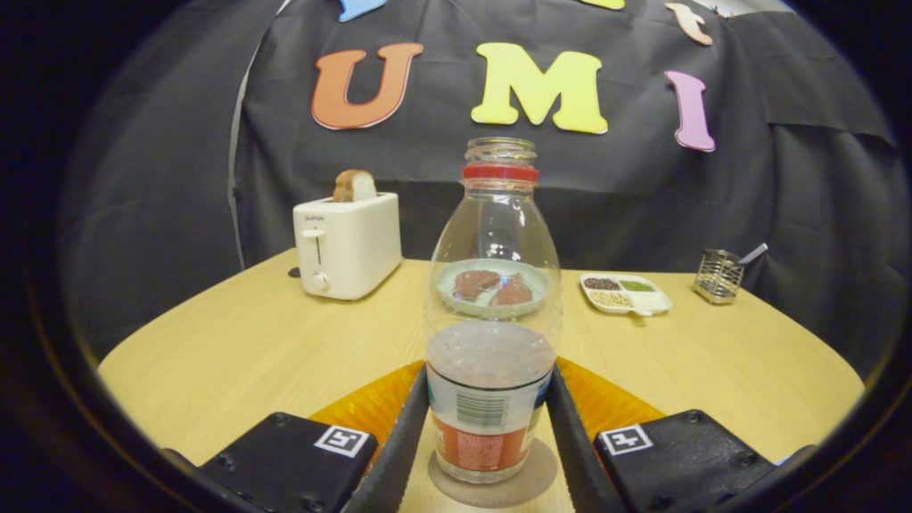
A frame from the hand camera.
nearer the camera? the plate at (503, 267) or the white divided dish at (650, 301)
the plate
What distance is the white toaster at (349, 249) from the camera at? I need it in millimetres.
396 mm
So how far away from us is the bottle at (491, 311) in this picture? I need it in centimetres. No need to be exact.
10 cm
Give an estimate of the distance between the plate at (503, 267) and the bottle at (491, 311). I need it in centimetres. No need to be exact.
2 cm
